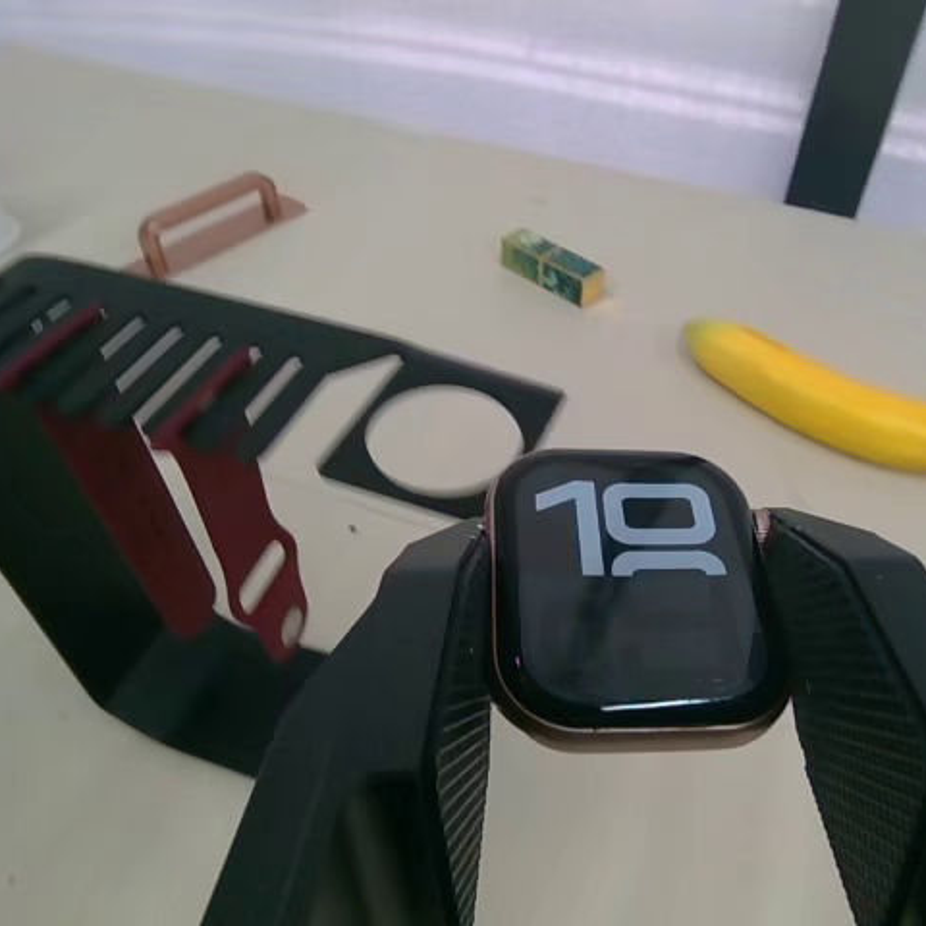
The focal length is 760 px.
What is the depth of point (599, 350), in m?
0.449
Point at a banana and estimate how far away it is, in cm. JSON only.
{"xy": [888, 429], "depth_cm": 37.2}
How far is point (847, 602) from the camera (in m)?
0.073
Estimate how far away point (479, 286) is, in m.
0.491
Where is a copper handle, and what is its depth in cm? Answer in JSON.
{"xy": [236, 188], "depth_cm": 50.5}
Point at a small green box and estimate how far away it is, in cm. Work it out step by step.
Position in the image: (548, 265)
Endpoints: (501, 241), (603, 293)
Size in the image = √((603 − 501)² + (293 − 241)²) = 114 px
Real size ≈ 7.7 cm
Depth = focal length × real size ÷ size in the image = 760 × 7.7 ÷ 114 = 51.3 cm
